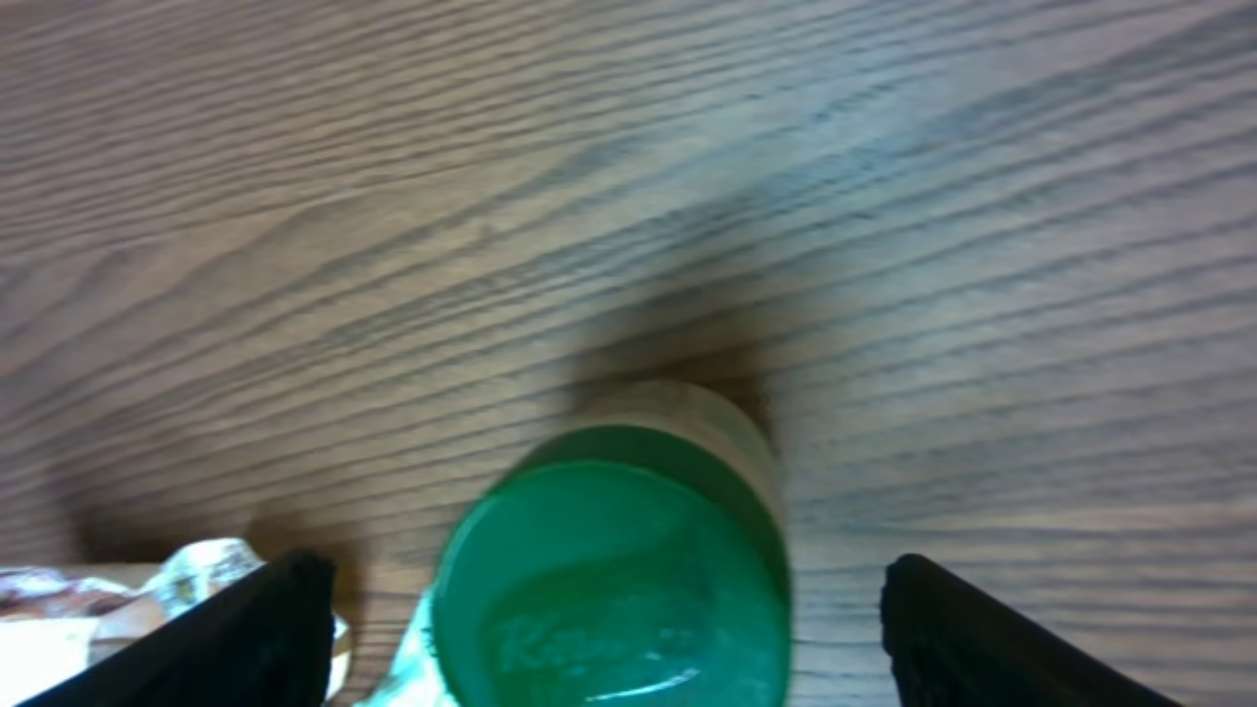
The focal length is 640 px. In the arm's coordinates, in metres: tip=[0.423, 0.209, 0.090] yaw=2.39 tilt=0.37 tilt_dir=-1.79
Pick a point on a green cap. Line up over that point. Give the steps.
Green cap: pixel (613, 578)
Where the gripper would land: (634, 554)
Offset right in the picture: about -0.004 m
Offset up in the picture: about -0.004 m
Picture right, in the arm's axes = (cos(yaw), sin(yaw)) = (cos(2.39), sin(2.39)) = (-0.731, 0.683)
Picture up, in the arm's axes = (-sin(yaw), cos(yaw)) = (-0.683, -0.731)
Move = offset right * picture right + offset up * picture up = -0.004 * (-0.731, 0.683) + (-0.004) * (-0.683, -0.731) = (0.006, 0.000) m
Goal = tip + move = (0.423, 0.209) + (0.006, 0.000) = (0.429, 0.209) m
Length of the move = sqrt(0.006^2 + 0.000^2) = 0.006 m
Lined up already (within 0.02 m)? 0.006 < 0.02, so yes
